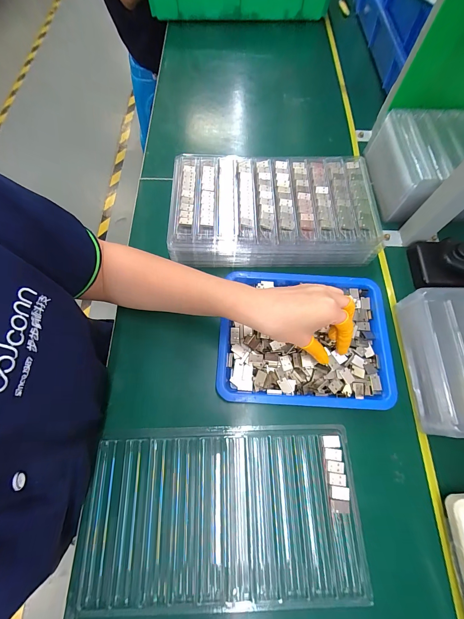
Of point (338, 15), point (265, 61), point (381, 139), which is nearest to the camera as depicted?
point (381, 139)

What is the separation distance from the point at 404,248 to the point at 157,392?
425 mm

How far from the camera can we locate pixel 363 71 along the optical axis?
0.620 metres

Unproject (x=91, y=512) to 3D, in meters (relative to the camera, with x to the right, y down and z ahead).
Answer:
(-0.154, 0.223, 0.297)

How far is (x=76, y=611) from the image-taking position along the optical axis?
26.4 centimetres

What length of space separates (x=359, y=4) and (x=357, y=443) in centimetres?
95.8

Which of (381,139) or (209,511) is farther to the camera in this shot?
(381,139)

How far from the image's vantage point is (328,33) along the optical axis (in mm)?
672

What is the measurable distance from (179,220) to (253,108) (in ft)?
1.129

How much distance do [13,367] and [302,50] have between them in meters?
0.897

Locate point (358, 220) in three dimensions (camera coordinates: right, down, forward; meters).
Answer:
(0.178, -0.125, 0.382)

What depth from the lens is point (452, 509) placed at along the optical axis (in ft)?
0.921

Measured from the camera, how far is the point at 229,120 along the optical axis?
547mm

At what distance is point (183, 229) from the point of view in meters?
0.370

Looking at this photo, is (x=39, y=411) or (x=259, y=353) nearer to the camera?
(x=39, y=411)

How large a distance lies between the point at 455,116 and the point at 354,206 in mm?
240

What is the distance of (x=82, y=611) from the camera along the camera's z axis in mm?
263

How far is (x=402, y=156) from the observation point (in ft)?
1.619

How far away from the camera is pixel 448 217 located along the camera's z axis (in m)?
0.365

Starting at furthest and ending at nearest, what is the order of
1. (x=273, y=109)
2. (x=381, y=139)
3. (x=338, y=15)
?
(x=338, y=15) → (x=273, y=109) → (x=381, y=139)

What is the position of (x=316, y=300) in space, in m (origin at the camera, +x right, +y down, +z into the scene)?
(0.086, -0.009, 0.274)

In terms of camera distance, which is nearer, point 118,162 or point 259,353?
point 259,353

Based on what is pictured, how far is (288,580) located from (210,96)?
807 millimetres
